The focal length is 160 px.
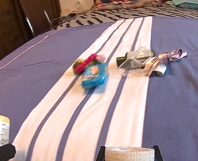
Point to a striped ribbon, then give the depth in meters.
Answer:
[165, 58], 0.279 meters

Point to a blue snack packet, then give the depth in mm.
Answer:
(94,75), 309 mm

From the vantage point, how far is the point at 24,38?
165.9 cm

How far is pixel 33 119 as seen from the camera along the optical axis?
0.259m

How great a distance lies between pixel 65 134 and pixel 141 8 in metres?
1.432

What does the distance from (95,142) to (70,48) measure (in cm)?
44.6

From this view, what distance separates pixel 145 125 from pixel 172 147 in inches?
1.79

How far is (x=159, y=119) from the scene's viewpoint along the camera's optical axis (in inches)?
7.48

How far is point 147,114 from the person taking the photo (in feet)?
0.660

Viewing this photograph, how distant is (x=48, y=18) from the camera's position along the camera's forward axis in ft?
6.084

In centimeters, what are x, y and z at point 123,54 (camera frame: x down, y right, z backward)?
(-6.6, 6.0, -41.1)

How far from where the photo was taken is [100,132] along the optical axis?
19.6cm

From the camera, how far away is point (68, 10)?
209.2 cm

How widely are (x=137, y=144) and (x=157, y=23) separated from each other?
66.4 cm

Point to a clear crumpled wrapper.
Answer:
(135, 58)

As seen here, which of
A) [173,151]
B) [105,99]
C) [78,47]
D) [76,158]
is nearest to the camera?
[173,151]

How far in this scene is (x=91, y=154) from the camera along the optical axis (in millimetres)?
174

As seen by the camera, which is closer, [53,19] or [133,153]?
[133,153]

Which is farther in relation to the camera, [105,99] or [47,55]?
[47,55]

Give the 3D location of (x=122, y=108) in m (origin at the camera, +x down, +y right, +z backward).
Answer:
(0.039, 0.033, -0.224)
